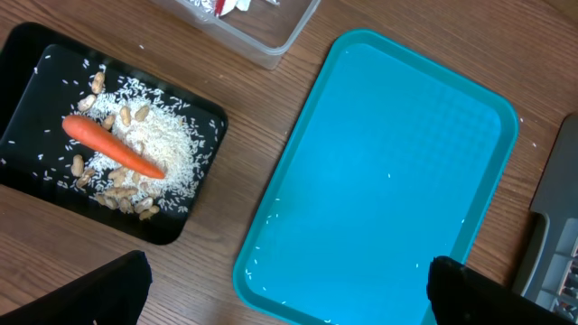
Operator: Tell me whether the black tray at <39, 97> or the carrot at <81, 127> is closer to the end effector's fingertips.
Robot: The carrot.
Operator: How far to the side of the end effector does the teal tray at <386, 179> lie?
Robot: 5 in to the right.
